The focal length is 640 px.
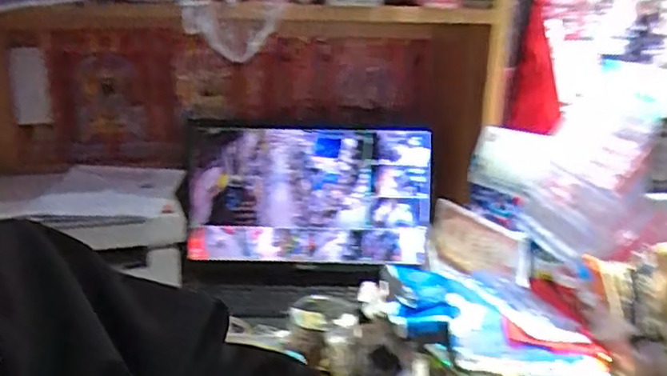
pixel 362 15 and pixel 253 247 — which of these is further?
pixel 253 247

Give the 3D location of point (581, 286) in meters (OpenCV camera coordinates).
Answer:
(0.322, 0.128, 0.828)

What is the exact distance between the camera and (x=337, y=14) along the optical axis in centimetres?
106.1

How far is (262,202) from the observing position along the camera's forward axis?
1284mm

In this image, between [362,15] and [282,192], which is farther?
[282,192]

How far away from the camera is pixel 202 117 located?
53.27 inches

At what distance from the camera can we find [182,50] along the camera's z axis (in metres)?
1.223

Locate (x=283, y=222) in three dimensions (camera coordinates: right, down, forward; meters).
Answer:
(-0.100, 0.070, 1.271)

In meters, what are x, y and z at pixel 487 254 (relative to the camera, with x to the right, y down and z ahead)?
(0.246, 0.105, 1.015)

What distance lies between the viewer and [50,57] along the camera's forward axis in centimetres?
132.5

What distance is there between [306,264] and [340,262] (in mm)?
68

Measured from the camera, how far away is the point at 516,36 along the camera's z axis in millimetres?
1155

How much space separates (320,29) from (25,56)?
595mm

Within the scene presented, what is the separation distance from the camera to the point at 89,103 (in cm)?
131.4

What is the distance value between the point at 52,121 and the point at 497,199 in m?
0.901

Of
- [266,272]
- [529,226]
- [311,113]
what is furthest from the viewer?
[311,113]

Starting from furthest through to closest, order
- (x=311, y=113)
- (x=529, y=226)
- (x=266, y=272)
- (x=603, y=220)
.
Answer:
(x=311, y=113)
(x=266, y=272)
(x=529, y=226)
(x=603, y=220)

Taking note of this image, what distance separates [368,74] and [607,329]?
72.4 centimetres

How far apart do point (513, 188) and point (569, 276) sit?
20.1cm

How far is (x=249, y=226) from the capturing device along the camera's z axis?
1.277 m

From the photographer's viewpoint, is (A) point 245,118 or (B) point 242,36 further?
(A) point 245,118

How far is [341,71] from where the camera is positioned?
4.338 ft

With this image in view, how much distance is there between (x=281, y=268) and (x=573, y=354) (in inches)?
25.96
